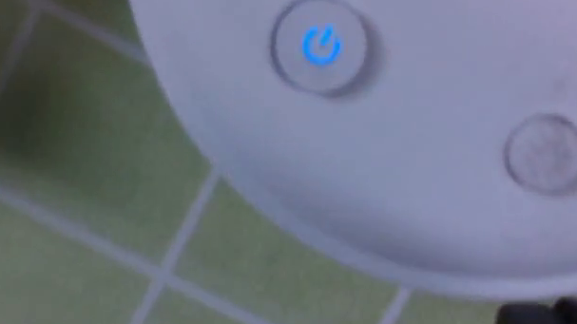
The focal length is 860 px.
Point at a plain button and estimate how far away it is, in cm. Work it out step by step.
Pixel: (547, 152)
Edge pixels: (548, 114), (548, 195)
Apparent size = 195 - 114 = 81 px
Actual size: about 1.4 cm
Distance from the camera = focal length * actual size / apparent size = 860 * 1.4 / 81 = 14.9 cm
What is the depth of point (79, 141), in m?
0.181
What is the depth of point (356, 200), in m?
0.153
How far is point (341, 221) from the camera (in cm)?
15.6
